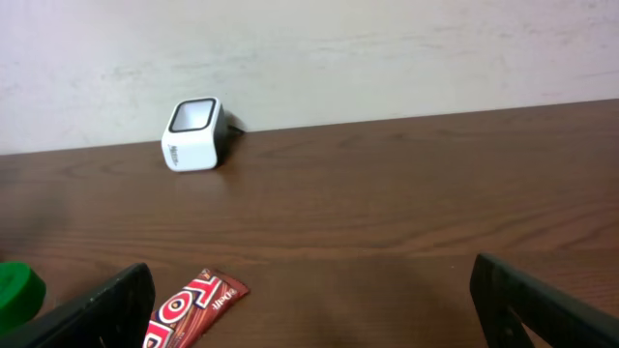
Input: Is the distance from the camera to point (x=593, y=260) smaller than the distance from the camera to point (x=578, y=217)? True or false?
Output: true
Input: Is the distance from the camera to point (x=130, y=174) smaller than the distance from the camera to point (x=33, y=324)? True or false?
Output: false
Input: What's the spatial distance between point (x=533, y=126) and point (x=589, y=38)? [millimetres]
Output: 152 millimetres
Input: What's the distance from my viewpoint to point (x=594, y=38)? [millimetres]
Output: 477 millimetres
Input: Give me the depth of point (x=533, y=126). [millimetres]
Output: 496 millimetres
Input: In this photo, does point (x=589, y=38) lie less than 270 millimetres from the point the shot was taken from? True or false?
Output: false
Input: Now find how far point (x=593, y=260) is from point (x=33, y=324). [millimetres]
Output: 383 millimetres
